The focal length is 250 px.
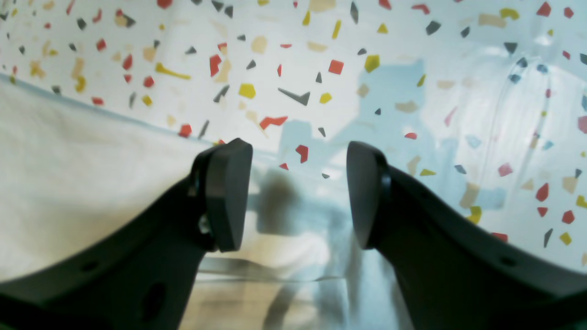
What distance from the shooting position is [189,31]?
0.188m

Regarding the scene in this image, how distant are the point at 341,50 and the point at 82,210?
240 mm

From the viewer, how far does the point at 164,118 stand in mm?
194

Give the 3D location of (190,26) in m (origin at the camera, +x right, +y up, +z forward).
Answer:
(-0.078, 0.104, 0.187)

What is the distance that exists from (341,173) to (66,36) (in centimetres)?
24.4

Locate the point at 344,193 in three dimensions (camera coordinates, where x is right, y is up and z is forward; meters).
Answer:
(0.035, -0.020, 0.175)

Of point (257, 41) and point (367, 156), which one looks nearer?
point (367, 156)

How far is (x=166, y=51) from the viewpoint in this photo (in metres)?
0.191

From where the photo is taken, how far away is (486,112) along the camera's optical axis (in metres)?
0.162

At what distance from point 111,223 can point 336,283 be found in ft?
0.603

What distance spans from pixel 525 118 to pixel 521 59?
3.8 cm

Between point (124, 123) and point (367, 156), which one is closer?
point (367, 156)

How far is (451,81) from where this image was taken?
165 millimetres

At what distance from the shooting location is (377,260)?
174 millimetres

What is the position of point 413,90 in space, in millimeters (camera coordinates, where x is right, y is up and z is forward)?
(80, 50, 168)

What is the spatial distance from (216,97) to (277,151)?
0.200 ft

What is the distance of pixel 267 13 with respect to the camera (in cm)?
17.8

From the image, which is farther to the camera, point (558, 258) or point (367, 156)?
point (558, 258)

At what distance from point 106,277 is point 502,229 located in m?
0.206

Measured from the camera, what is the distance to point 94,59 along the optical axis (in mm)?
198

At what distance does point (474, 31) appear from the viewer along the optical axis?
0.533 feet
